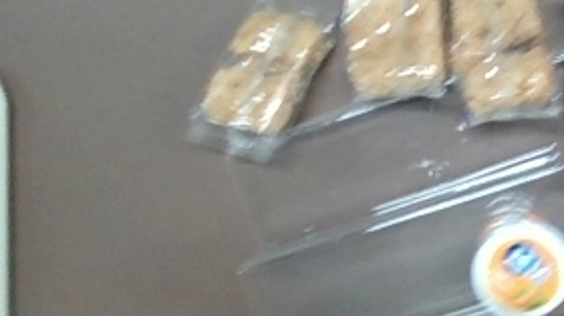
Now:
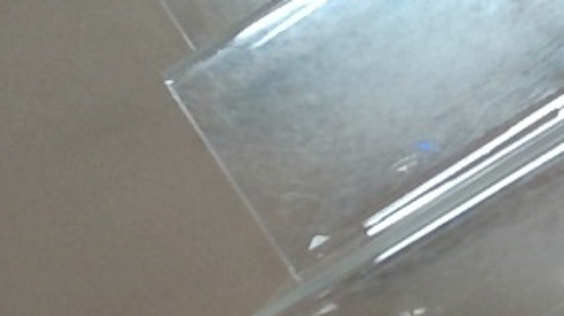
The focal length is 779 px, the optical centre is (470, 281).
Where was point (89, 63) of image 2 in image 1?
[200, 215]
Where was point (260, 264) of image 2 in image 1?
out of view
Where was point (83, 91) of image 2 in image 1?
[193, 229]
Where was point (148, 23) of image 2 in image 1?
[236, 202]
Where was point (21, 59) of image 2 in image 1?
[164, 204]
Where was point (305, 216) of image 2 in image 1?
out of view
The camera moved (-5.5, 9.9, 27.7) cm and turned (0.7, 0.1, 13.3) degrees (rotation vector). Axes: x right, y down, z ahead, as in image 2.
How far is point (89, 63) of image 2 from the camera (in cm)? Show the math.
Match in image 1: (200, 215)
Lens distortion: small
Corrected for the turn = (200, 215) rotated by (-0.7, -0.1, -13.3) degrees = (192, 288)
Shift in y = 288 - 63 = 225 px
Pixels from centre = 288 - 281 = 7 px
Depth = (focal length * move down - pixels from centre * move ahead) / shift = (779 * 9.9 - 7 * 27.7) / 225 = (7712.1 - 193.9) / 225 = 7518.2 / 225 = 33.4 cm
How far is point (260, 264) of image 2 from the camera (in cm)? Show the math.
Match in image 1: out of view, so can't triangulate
Depth by eye ~ 34.6 cm
